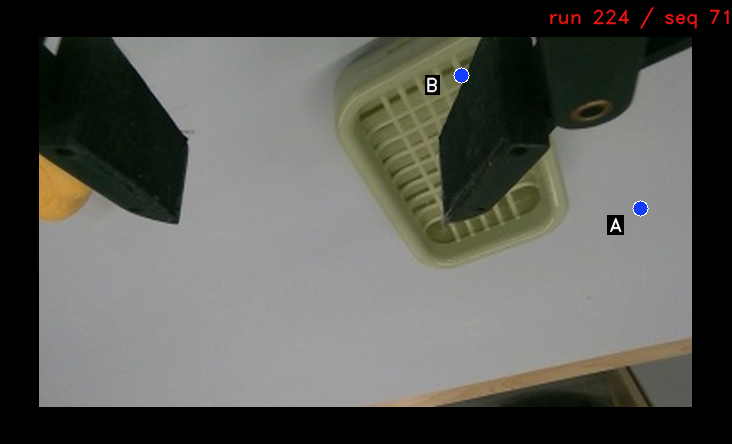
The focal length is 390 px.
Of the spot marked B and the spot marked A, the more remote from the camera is the spot marked A.
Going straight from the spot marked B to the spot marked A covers 15.7 cm.
